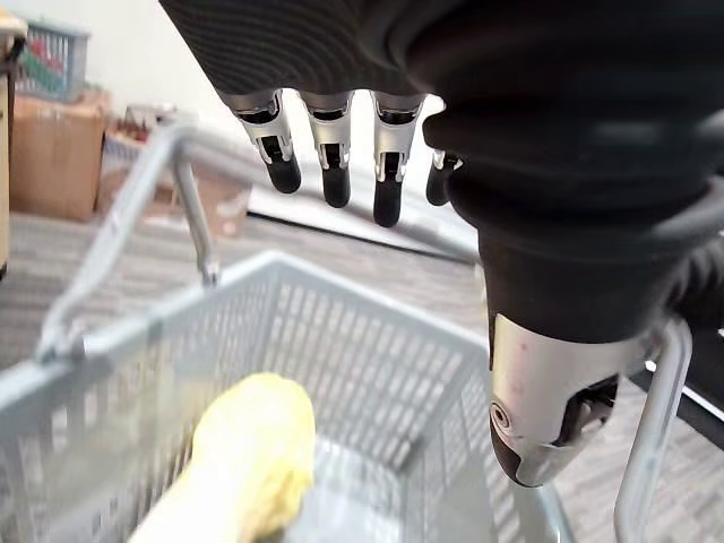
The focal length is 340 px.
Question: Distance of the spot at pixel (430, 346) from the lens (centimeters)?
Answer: 33.6

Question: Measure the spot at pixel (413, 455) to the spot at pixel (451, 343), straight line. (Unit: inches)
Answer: 5.6

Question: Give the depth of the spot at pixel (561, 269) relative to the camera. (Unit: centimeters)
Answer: 7.6

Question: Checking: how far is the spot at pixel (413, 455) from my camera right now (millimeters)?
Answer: 373

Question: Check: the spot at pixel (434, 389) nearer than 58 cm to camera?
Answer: yes

